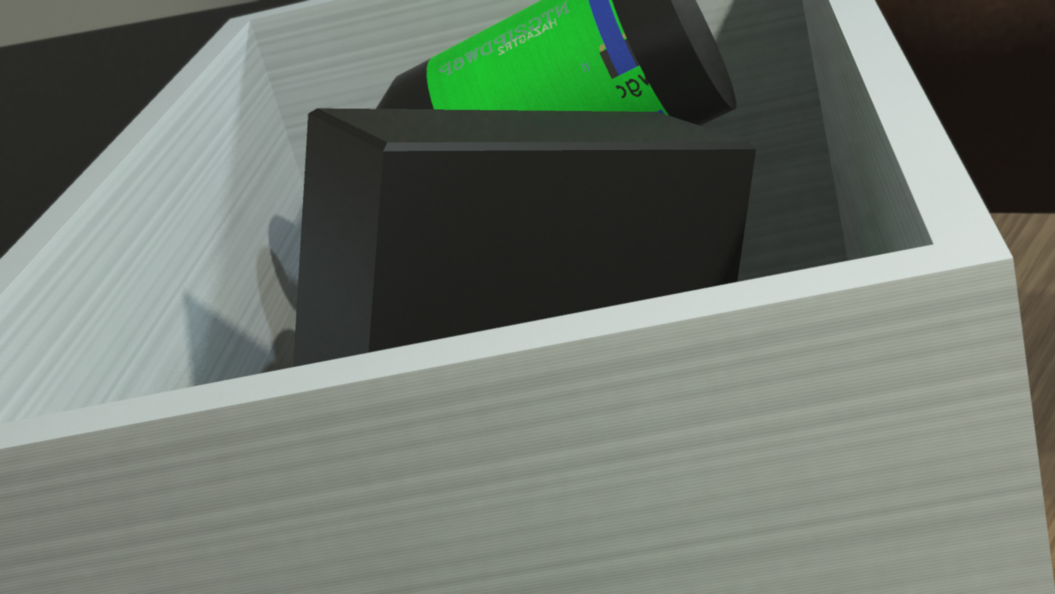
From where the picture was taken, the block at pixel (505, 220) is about 32cm away.
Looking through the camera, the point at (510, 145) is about 32cm away.
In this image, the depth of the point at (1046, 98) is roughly 169cm.
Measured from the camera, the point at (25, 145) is 435cm away.
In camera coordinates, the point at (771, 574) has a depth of 24cm.
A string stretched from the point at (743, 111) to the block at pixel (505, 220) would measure 21cm.
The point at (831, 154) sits 50cm from the camera.
